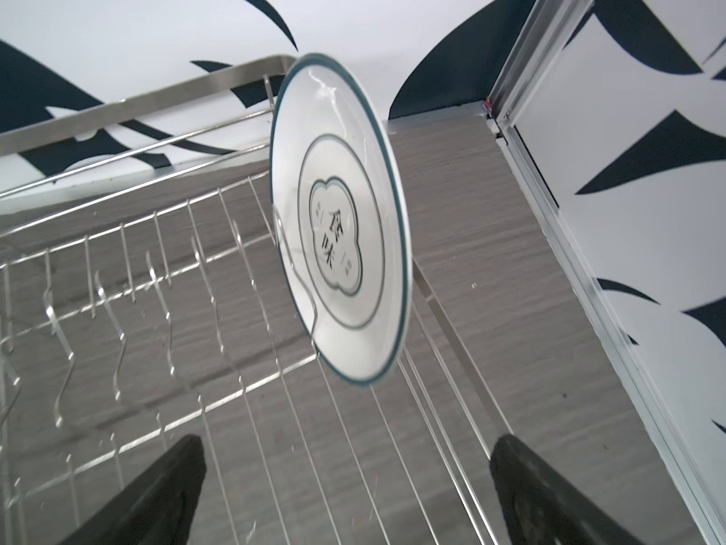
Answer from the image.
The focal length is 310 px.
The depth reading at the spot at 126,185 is 31.1 centimetres.
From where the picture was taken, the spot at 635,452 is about 25.9 centimetres away.
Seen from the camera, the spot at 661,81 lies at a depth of 26.3 centimetres.
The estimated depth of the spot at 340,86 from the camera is 14.0 centimetres.
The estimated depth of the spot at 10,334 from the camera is 24.9 centimetres.
